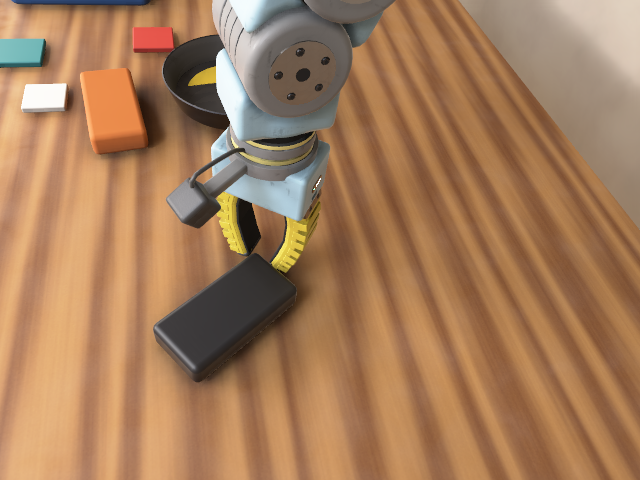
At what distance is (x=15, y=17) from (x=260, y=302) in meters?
0.602

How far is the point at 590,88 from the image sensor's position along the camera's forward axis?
1216mm

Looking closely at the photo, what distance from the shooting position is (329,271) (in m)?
0.504

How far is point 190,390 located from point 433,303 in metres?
0.244

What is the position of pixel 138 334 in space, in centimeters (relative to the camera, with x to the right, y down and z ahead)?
(-15.9, 8.3, 43.5)

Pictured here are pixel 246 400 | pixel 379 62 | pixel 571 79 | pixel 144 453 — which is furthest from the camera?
pixel 571 79

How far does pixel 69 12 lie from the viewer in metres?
0.738

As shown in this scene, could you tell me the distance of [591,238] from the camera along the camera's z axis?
58.1 centimetres

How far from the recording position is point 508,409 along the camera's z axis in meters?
0.436

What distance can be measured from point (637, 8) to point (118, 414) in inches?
49.50

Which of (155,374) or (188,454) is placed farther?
(155,374)

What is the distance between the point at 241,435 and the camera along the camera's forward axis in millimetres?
394

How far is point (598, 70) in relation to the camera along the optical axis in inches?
46.73

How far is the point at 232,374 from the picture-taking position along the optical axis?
0.424 m

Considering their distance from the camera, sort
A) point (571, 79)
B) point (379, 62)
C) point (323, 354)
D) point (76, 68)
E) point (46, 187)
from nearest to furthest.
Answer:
point (323, 354) < point (46, 187) < point (76, 68) < point (379, 62) < point (571, 79)

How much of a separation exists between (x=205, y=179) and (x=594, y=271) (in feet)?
1.463

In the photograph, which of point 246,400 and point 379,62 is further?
point 379,62

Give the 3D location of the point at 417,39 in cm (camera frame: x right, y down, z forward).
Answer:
(16.1, -33.1, 81.9)

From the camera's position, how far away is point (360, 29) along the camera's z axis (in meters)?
0.292

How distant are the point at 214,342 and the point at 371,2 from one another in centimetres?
28.0

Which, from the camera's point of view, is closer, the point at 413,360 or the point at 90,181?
the point at 413,360

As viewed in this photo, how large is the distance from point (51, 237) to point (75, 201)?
0.050 meters

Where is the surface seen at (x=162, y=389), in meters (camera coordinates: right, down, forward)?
(-0.130, 0.123, 0.408)
